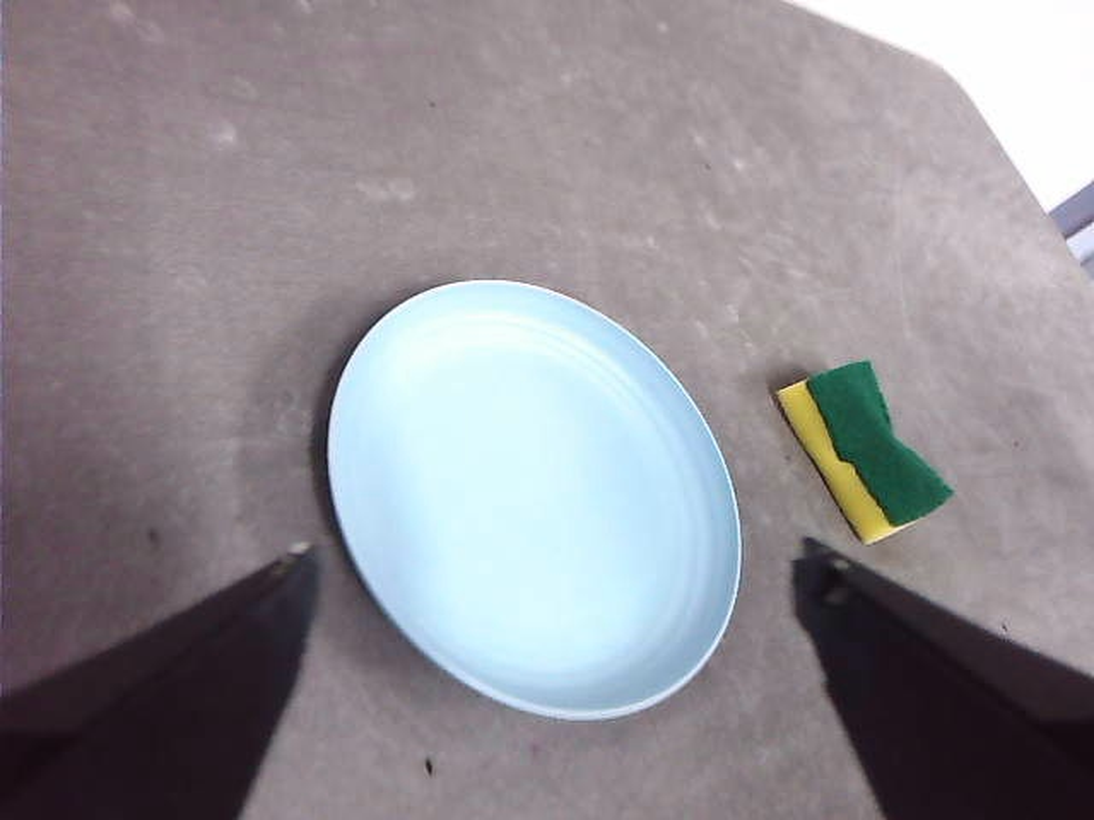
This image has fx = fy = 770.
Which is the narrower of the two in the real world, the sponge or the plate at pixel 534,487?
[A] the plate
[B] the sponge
B
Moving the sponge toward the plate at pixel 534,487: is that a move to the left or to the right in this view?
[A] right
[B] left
B
